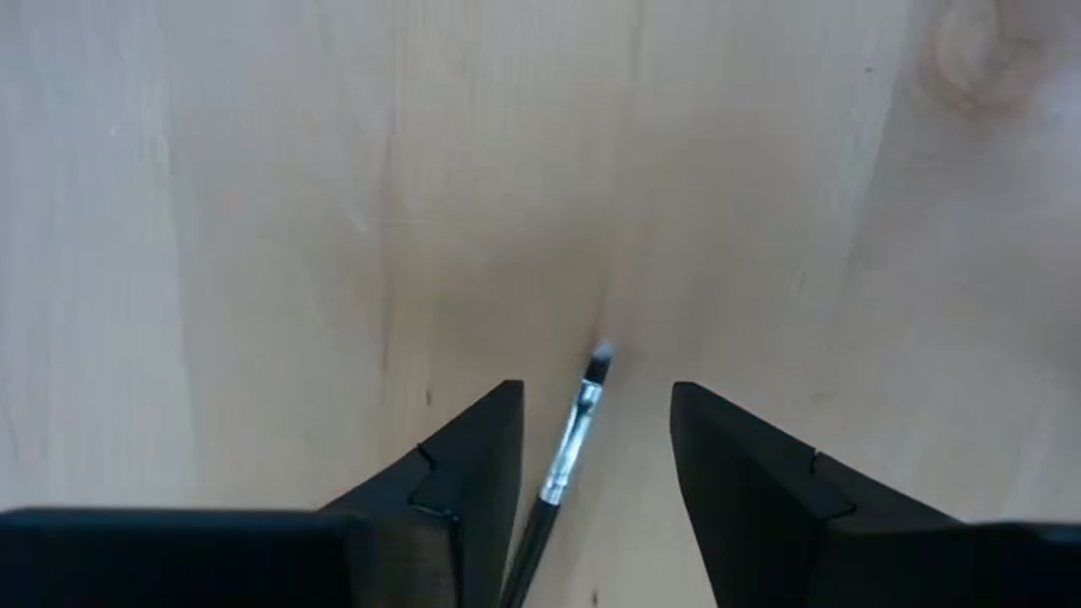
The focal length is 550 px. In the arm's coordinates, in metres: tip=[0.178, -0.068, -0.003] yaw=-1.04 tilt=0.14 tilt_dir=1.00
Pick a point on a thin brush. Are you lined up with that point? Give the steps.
Thin brush: pixel (573, 446)
Spot straight below the gripper: (595, 387)
Error right in the picture ≈ -0.005 m
Error up in the picture ≈ -0.014 m
Picture right, in the arm's axes = (cos(yaw), sin(yaw)) = (cos(-1.04), sin(-1.04)) = (0.506, -0.862)
Picture up, in the arm's axes = (-sin(yaw), cos(yaw)) = (0.862, 0.506)
Move = error right * picture right + error up * picture up = -0.005 * (0.506, -0.862) + (-0.014) * (0.862, 0.506) = (-0.015, -0.003) m
Goal = tip + move = (0.178, -0.068) + (-0.015, -0.003) = (0.163, -0.071) m
Length of the move = sqrt((-0.015)^2 + (-0.003)^2) = 0.015 m
Lined up (within 0.02 m)? 0.015 < 0.02, so yes
